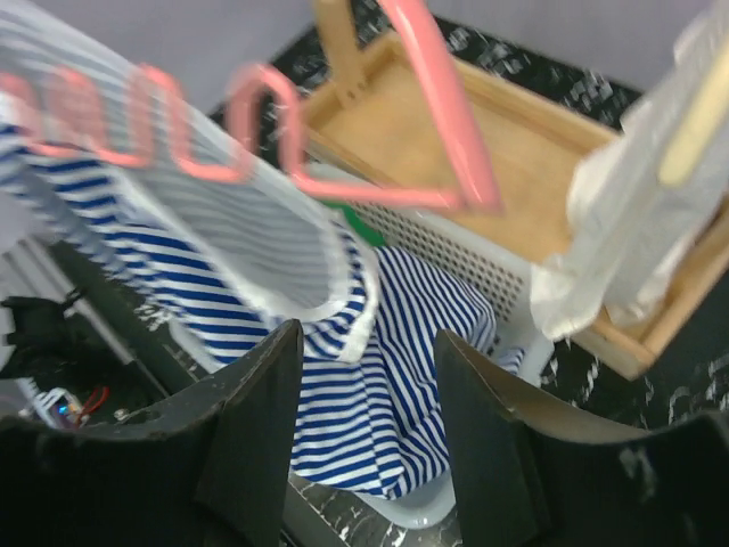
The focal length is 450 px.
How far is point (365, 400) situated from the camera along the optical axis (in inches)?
13.79

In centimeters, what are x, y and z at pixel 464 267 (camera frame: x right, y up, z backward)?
(10.5, 1.2, -49.5)

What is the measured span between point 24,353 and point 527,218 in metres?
0.593

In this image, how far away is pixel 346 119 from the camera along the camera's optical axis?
0.704 m

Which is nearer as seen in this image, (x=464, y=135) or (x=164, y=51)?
(x=464, y=135)

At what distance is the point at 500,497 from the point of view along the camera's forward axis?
7.0cm

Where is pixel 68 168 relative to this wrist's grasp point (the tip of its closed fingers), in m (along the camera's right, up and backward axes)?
(-0.138, 0.071, -0.056)

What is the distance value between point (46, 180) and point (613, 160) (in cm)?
47.3

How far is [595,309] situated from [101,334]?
2.007ft

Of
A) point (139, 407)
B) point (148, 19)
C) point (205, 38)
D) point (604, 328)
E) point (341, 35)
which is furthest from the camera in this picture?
point (205, 38)

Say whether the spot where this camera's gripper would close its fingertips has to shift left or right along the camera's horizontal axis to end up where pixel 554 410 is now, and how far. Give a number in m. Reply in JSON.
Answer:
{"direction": "right", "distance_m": 0.034}

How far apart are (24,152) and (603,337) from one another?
48.0 cm

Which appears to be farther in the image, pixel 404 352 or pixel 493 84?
pixel 493 84

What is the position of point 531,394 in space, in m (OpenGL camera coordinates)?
(0.032, -0.023, -0.087)

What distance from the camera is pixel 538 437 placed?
0.061 meters

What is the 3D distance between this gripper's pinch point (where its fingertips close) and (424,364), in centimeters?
25.2

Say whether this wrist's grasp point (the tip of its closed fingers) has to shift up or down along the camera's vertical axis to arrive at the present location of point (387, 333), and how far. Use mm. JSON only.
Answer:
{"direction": "down", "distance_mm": 29}

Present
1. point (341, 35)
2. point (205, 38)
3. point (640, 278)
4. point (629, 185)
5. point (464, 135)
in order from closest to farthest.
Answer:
1. point (464, 135)
2. point (629, 185)
3. point (640, 278)
4. point (341, 35)
5. point (205, 38)

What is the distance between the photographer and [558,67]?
681mm

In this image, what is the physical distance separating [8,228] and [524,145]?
805 mm

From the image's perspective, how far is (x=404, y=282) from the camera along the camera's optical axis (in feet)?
1.393

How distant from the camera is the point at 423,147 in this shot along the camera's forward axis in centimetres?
65.2

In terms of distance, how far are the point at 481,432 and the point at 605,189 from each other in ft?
0.816

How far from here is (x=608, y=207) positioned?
26.8cm

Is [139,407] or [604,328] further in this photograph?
[139,407]

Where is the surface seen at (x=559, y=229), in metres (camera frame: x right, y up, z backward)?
(0.238, 0.061, -0.554)

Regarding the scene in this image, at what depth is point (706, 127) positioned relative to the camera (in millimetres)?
134
